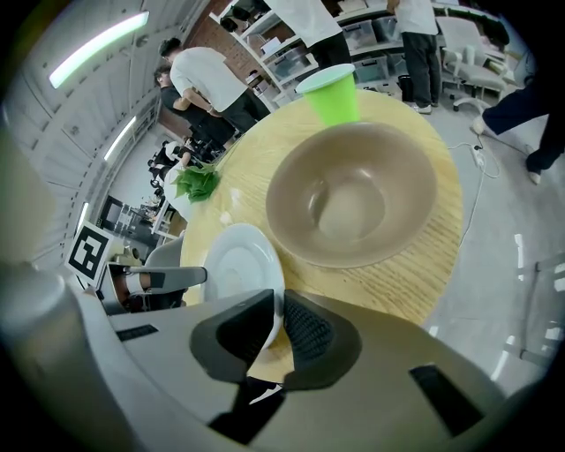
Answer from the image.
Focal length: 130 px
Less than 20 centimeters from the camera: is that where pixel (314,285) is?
yes
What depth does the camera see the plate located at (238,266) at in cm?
15.0
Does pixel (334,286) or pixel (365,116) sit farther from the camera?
pixel (365,116)
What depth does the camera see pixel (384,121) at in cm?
11.8
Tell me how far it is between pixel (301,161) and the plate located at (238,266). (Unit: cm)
13.4
